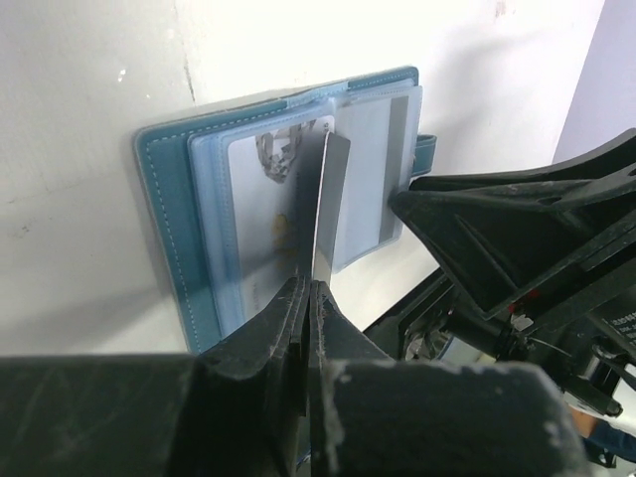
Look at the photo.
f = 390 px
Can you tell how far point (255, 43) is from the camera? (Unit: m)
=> ~0.137 m
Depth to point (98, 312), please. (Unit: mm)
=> ~132 mm
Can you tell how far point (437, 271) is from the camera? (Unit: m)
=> ~0.368 m
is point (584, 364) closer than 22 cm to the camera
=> no
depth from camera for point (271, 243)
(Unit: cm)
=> ~17.4 cm
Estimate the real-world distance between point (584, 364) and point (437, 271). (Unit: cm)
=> ~13.8 cm
